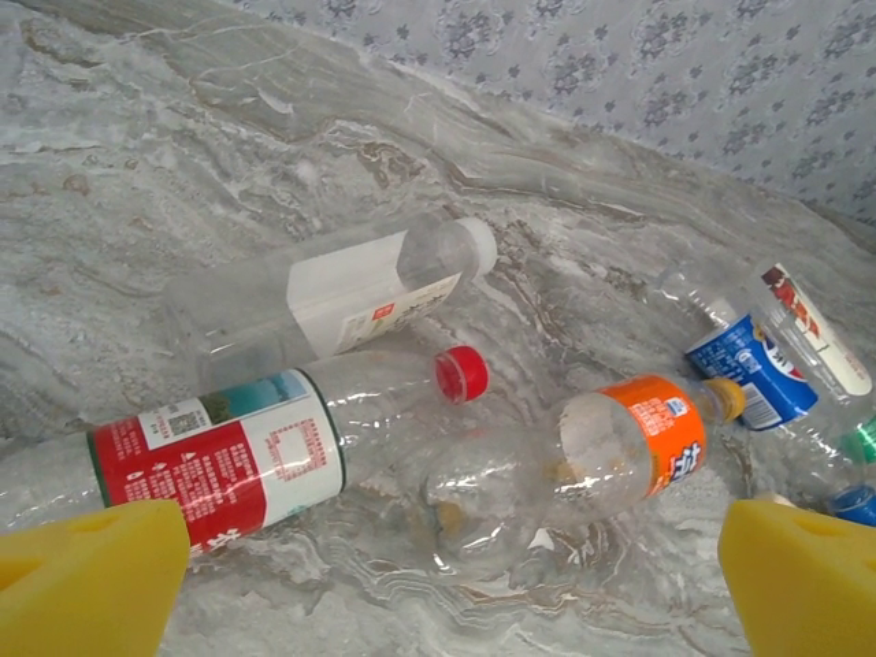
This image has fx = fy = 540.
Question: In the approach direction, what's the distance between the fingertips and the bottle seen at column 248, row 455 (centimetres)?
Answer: 10.7 centimetres

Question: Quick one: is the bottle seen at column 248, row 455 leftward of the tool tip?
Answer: yes

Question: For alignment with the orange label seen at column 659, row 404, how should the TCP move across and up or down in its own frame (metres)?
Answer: 0.120 metres right and 0.100 metres down

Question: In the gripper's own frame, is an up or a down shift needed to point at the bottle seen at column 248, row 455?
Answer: down

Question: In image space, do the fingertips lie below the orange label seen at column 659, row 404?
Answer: yes

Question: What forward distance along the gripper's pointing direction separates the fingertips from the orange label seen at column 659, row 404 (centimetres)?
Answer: 19.2 centimetres

